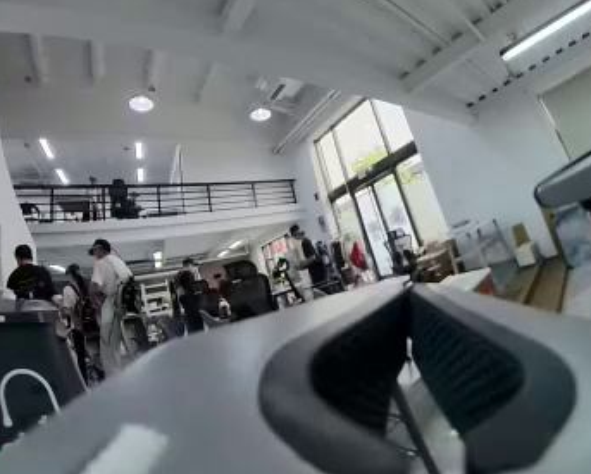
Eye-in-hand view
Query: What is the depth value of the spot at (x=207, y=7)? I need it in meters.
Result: Roughly 1.3 meters
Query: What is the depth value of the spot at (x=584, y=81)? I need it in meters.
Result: Roughly 1.7 meters
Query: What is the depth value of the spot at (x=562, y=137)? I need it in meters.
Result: Roughly 2.2 meters
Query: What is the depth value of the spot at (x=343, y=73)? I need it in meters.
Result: Roughly 1.9 meters
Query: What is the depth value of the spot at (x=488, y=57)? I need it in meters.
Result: Roughly 2.0 meters
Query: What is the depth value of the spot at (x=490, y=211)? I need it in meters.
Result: Roughly 3.5 meters
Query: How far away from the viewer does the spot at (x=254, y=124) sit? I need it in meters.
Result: Roughly 7.9 meters
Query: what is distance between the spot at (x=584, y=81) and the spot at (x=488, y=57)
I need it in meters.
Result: Roughly 1.9 meters
